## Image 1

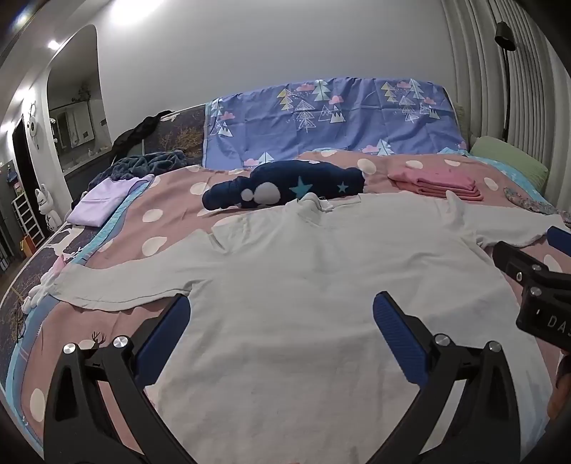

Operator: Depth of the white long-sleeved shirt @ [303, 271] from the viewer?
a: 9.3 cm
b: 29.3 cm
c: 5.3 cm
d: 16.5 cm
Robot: b
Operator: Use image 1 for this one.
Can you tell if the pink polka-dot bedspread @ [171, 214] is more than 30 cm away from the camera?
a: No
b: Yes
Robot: b
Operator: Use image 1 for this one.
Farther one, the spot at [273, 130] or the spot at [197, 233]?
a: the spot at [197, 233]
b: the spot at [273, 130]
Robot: b
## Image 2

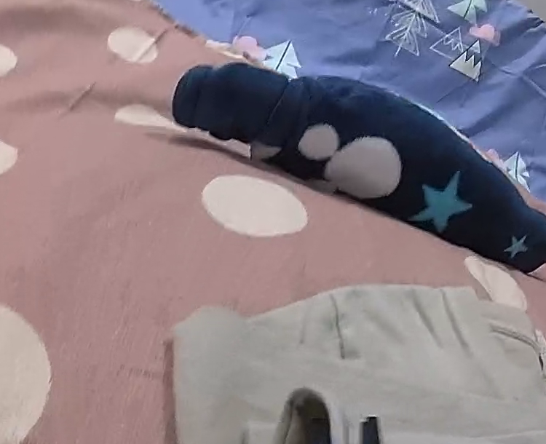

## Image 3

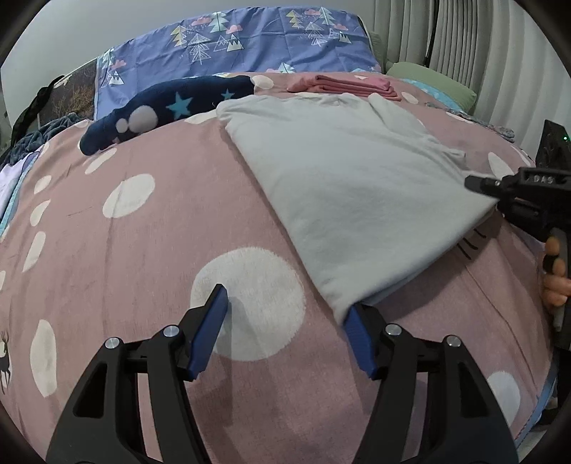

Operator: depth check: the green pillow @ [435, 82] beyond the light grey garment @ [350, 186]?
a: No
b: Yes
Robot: b
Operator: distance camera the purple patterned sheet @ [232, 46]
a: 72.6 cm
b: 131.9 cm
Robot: a
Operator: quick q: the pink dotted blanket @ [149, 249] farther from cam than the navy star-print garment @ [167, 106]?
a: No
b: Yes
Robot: a
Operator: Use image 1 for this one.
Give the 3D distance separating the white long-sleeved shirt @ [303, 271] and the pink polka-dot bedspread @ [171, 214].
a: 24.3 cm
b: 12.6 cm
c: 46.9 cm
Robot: c
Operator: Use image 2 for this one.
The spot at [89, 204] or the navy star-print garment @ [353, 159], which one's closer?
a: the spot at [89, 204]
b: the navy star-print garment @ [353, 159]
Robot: a
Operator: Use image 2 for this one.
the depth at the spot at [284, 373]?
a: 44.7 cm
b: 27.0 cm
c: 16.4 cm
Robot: c
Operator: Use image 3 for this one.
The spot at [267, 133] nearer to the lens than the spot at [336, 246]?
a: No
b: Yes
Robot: a
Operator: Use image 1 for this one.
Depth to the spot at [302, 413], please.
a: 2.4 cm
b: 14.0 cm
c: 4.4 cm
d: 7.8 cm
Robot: b
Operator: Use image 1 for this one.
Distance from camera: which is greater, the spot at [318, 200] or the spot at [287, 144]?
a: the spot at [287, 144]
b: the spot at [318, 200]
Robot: a
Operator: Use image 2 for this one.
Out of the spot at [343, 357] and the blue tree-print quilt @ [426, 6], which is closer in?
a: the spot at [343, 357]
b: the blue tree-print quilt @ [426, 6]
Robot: a
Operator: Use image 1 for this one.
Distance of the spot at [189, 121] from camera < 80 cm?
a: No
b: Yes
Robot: a
